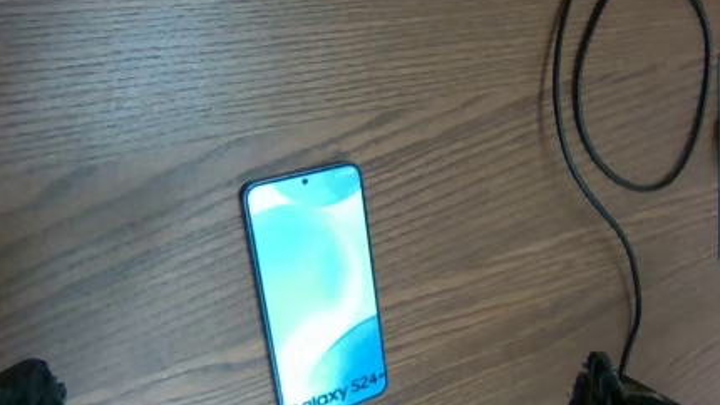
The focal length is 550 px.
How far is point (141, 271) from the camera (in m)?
0.290
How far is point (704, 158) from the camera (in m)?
0.501
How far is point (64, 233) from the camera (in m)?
0.271
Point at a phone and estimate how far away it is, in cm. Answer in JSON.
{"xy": [305, 206], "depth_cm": 31.8}
